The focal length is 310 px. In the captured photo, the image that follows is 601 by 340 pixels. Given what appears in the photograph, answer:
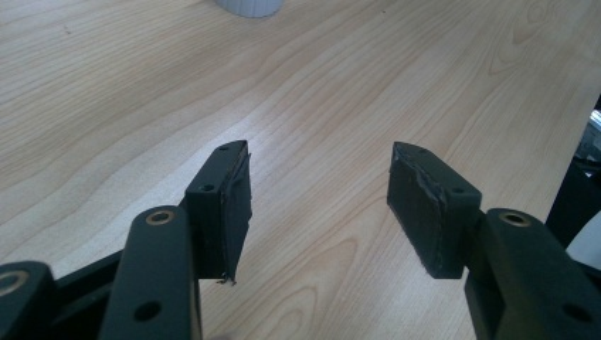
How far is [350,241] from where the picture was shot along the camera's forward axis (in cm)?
17.9

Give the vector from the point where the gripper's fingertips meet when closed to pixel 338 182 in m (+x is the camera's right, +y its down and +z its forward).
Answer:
(0.014, 0.005, 0.082)

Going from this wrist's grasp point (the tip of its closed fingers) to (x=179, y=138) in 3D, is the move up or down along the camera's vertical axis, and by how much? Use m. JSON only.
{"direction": "up", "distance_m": 0.020}

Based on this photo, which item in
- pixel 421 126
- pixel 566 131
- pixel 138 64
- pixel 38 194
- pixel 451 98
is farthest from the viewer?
pixel 566 131

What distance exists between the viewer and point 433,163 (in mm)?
94

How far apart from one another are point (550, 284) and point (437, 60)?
0.841 ft

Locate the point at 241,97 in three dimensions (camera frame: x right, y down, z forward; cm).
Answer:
(-3.8, -4.7, 19.9)

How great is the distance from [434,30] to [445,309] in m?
0.242

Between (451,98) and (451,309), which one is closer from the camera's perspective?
(451,309)

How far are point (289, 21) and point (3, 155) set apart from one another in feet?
0.644

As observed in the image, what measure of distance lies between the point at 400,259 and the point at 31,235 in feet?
0.618

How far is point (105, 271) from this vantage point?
0.232ft

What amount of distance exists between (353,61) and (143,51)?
148 millimetres

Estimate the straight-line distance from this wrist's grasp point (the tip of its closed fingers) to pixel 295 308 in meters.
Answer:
0.083

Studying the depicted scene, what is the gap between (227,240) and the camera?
82mm

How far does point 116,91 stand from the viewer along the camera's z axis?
17.8 centimetres

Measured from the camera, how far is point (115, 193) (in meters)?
0.156

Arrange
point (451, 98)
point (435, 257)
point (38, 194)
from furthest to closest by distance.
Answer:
point (451, 98) > point (38, 194) > point (435, 257)

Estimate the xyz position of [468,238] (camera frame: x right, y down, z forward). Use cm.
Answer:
(4.4, 1.8, 8.0)

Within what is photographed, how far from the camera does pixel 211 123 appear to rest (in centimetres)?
18.6

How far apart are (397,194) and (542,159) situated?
8.70 inches

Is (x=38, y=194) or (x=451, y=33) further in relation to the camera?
(x=451, y=33)

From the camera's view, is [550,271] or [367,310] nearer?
[550,271]

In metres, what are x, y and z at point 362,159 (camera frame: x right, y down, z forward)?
(0.041, -0.007, 0.205)

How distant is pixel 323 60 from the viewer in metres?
0.232

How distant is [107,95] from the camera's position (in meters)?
0.175

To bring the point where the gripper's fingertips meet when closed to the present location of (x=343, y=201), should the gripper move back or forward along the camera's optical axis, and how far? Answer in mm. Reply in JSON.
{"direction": "forward", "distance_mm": 77}
